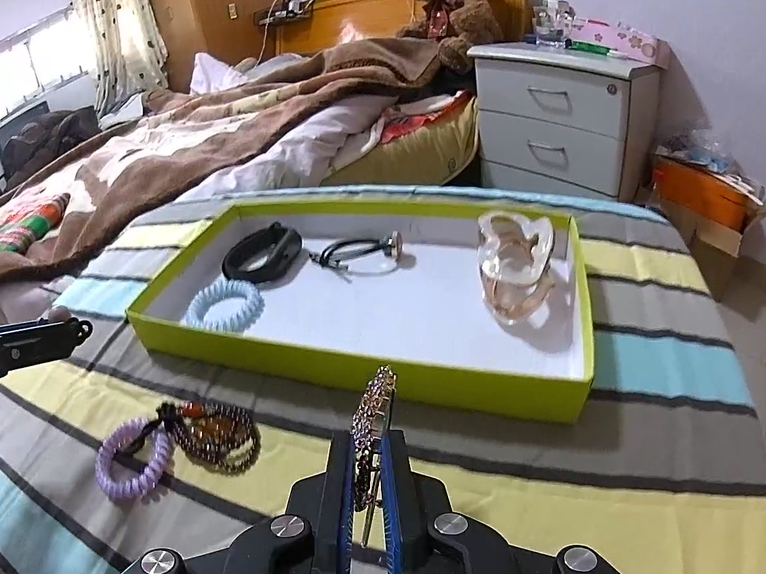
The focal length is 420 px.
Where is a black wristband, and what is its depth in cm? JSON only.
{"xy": [289, 243], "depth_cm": 29.9}
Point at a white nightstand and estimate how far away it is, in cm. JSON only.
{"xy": [563, 120], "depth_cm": 75.7}
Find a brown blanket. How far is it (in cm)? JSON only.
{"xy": [119, 176], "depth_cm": 75.1}
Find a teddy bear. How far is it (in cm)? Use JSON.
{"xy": [458, 19], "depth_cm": 84.4}
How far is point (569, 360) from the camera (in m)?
0.205
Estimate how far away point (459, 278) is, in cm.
26.7
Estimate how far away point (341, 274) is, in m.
0.288
